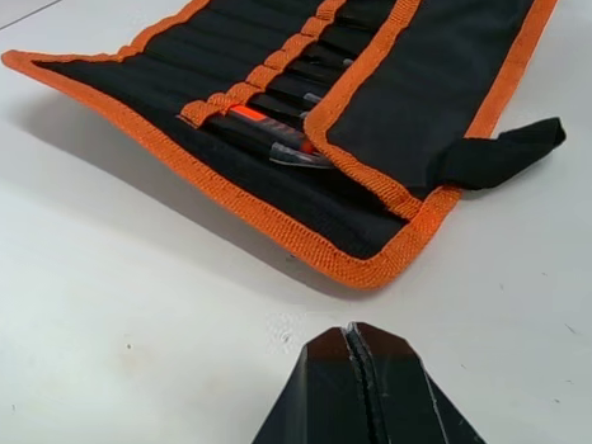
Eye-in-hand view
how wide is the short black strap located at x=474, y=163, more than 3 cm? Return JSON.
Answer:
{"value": false}
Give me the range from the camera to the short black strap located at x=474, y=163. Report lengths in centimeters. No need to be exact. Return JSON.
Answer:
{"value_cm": 19}
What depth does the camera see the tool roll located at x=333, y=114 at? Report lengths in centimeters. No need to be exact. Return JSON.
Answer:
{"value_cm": 20}
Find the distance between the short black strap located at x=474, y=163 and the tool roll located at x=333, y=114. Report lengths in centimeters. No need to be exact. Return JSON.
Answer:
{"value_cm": 6}
